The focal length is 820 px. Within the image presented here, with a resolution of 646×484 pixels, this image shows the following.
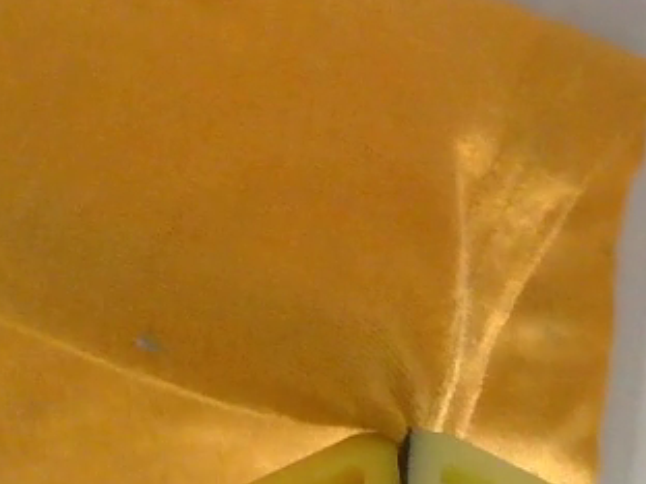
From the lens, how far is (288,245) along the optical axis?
4.96 inches

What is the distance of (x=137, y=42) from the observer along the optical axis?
0.115m

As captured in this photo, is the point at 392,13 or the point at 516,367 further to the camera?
the point at 516,367

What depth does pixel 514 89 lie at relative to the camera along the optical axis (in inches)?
5.00

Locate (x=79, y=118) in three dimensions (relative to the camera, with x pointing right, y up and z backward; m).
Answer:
(-0.034, 0.017, -0.116)

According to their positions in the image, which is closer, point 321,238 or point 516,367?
point 321,238

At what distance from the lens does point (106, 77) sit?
0.116 m

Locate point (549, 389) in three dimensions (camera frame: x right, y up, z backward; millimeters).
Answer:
(43, -28, -152)

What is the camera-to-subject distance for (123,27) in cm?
11.4

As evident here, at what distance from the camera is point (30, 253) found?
121 millimetres

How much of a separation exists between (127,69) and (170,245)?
0.086 ft

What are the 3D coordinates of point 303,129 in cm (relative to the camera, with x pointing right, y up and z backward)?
(-0.3, 1.7, -12.2)

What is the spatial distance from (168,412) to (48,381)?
0.063ft

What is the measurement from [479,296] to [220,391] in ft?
0.147

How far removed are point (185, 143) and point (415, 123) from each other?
0.035 m

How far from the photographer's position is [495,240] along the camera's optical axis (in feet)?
0.438

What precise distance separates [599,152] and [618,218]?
0.056ft

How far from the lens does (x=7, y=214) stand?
0.388 ft

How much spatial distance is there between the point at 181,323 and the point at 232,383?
1.3 centimetres

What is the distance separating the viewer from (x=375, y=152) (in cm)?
12.5

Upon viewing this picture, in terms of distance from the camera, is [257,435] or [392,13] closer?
[392,13]
